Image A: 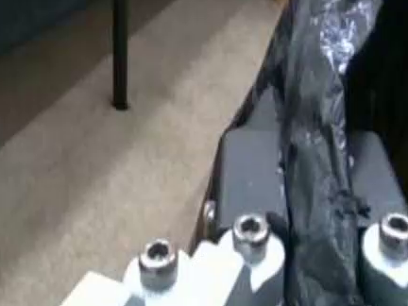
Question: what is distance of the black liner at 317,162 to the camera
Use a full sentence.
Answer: Measured from the camera, the black liner at 317,162 is 100 millimetres away.

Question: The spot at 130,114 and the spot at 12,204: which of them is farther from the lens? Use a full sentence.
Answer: Of the spot at 130,114 and the spot at 12,204, the camera is farther from the spot at 130,114.

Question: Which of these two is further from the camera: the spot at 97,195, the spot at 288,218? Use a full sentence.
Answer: Out of the spot at 97,195 and the spot at 288,218, the one further from the camera is the spot at 97,195.

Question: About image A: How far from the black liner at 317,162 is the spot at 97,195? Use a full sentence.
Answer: The segment joining the spot at 97,195 and the black liner at 317,162 has a length of 586 millimetres.

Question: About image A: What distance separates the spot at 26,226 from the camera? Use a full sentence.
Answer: From where the picture was taken, the spot at 26,226 is about 607 millimetres away.

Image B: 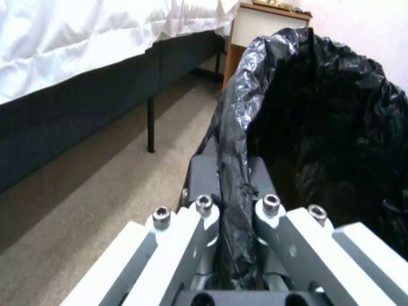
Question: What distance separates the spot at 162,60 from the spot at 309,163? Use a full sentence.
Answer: The direct distance between the spot at 162,60 and the spot at 309,163 works out to 601 millimetres.

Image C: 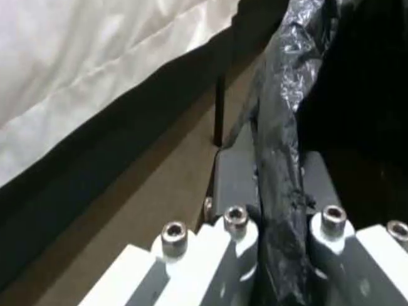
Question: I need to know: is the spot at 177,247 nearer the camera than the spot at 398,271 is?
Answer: No

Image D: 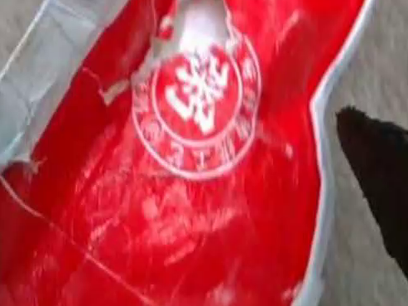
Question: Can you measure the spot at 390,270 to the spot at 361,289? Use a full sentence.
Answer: The distance from the spot at 390,270 to the spot at 361,289 is 11 millimetres.

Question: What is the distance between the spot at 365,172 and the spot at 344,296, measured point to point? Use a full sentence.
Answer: Measured point to point, the spot at 365,172 and the spot at 344,296 are 33 millimetres apart.

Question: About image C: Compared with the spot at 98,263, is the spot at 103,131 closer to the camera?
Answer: Yes

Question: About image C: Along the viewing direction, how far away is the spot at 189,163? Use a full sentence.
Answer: Measured from the camera, the spot at 189,163 is 809 millimetres away.

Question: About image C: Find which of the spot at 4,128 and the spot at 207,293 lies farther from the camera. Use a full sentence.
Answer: Of the two, the spot at 4,128 and the spot at 207,293, the farther is the spot at 4,128.

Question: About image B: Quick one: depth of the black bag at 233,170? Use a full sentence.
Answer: Seen from the camera, the black bag at 233,170 lies at a depth of 105 millimetres.

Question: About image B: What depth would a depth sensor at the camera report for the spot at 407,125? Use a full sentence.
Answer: The distance between the lens and the spot at 407,125 is 172 millimetres.

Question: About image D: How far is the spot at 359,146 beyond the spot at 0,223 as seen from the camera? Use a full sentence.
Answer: Taking the spot at 0,223 as the reference, the spot at 359,146 is farther away by 22 millimetres.

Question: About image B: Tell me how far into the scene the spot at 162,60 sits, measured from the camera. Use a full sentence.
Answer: Measured from the camera, the spot at 162,60 is 701 millimetres away.

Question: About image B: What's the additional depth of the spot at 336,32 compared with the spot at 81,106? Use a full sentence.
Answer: How much farther the spot at 336,32 is than the spot at 81,106 from the camera: 906 millimetres.

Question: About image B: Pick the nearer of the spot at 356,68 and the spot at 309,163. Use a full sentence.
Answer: Of the two, the spot at 356,68 and the spot at 309,163, the one nearest the camera is the spot at 356,68.

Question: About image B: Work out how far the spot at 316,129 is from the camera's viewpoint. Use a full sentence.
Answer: The distance between the lens and the spot at 316,129 is 195 millimetres.

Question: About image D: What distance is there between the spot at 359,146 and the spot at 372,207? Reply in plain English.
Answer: Straight-line distance, the spot at 359,146 to the spot at 372,207: 13 millimetres.

